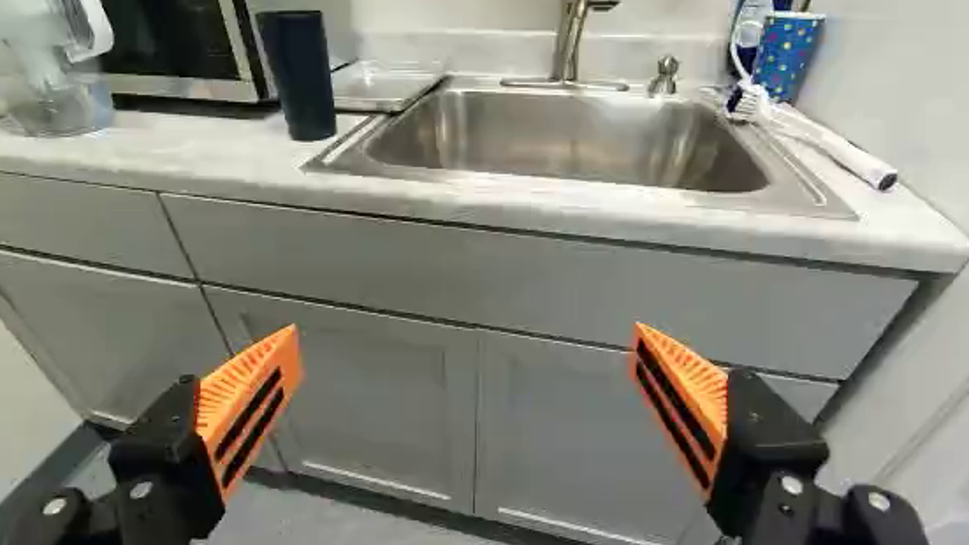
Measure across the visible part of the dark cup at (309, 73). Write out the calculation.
Physical size ~ 7.2 cm
Edges: (275, 79), (329, 70)
Size in pixels = sqrt((329 - 275)**2 + (79 - 70)**2) = 55 px
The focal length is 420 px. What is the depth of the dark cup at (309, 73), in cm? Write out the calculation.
Distance from the camera = focal length * physical size / size in pixels = 420 * 7.2 / 55 = 55.0 cm
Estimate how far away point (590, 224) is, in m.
0.439
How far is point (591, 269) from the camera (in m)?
0.463
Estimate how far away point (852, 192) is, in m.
0.448
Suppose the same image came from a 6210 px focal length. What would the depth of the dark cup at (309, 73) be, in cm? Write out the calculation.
Distance from the camera = focal length * physical size / size in pixels = 6210 * 7.2 / 55 = 812.9 cm
